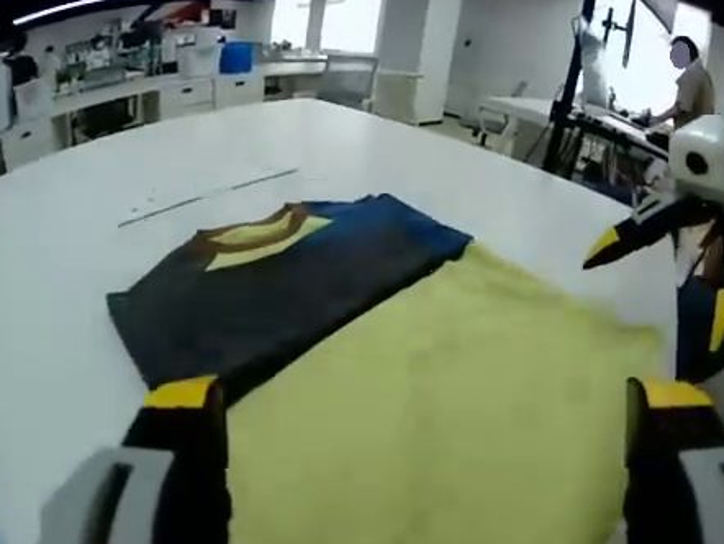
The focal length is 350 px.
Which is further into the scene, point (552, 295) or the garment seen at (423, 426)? Point (552, 295)
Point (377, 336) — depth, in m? 0.264 m
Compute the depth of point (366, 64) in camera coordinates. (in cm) 247.8 cm
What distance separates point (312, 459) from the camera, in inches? 7.1 in
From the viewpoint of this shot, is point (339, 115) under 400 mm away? No
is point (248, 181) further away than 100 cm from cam No
